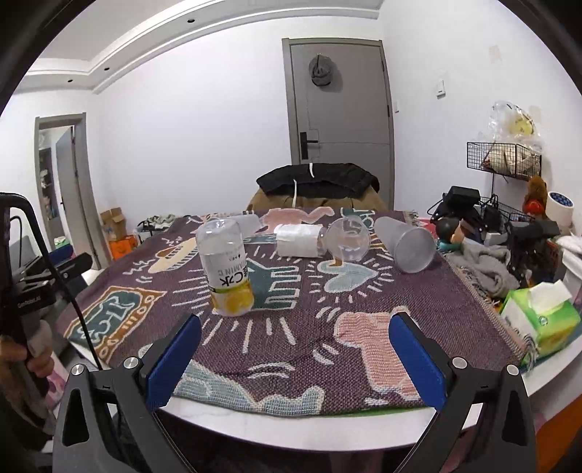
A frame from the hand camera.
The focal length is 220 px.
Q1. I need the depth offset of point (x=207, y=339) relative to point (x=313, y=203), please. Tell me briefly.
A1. Roughly -24.4 in.

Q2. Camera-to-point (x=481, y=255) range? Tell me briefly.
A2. Around 12.5 in.

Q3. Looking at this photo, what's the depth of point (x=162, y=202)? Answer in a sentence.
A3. The camera is 79.3 in from point (x=162, y=202).

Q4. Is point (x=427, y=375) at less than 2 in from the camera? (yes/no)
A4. no

